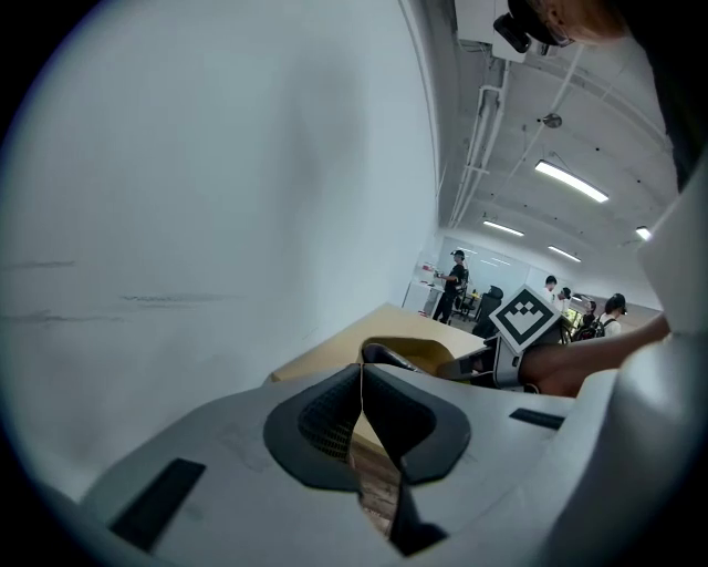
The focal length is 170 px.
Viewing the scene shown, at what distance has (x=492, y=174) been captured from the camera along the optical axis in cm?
243.6

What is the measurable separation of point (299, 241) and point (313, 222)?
2.19 inches

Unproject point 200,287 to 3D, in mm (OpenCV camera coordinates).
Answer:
(-217, 6, 183)

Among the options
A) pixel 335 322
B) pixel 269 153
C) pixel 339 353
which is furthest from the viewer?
pixel 335 322

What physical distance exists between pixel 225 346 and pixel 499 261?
5283mm

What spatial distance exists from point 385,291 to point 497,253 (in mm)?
4420

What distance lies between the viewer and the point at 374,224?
1.993 feet

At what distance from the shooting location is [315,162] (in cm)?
28.4

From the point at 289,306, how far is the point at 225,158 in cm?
29.5

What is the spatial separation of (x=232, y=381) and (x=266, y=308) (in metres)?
0.169

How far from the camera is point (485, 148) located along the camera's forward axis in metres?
1.344

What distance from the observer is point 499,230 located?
11.433 feet

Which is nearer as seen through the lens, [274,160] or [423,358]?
[274,160]

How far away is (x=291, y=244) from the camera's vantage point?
30.9cm

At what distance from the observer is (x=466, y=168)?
1.803m

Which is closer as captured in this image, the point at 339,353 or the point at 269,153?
the point at 269,153

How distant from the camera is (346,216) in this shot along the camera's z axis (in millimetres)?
438

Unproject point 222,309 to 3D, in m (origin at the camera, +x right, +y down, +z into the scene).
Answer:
(-0.211, 0.042, 0.221)

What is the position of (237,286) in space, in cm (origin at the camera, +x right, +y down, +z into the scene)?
(-19.1, 0.5, 23.5)

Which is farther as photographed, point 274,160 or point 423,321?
point 423,321

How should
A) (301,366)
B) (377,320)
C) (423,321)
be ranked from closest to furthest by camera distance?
(301,366)
(377,320)
(423,321)

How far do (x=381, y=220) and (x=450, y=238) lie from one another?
4.252 m

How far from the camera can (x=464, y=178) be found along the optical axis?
2030 mm
